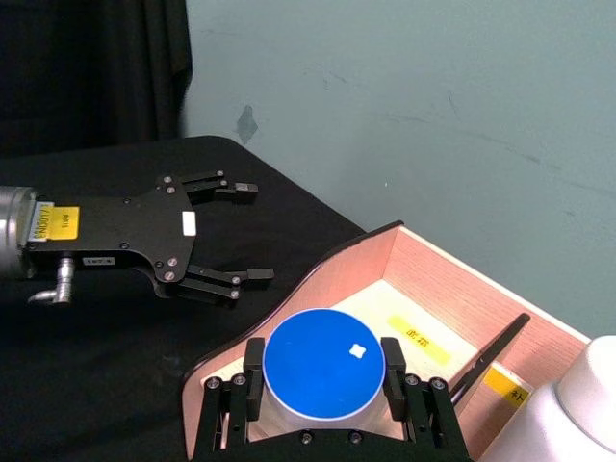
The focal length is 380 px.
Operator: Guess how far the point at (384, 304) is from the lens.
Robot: 299 millimetres.
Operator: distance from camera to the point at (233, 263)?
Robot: 453 millimetres.
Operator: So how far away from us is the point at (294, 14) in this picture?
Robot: 549 millimetres.
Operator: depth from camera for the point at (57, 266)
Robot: 229 millimetres.
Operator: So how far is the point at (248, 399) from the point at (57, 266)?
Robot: 168 millimetres.
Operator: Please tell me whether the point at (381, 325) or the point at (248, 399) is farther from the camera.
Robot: The point at (381, 325).
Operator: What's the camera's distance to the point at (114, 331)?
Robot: 340 millimetres.
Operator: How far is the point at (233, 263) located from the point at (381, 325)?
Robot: 226 millimetres.
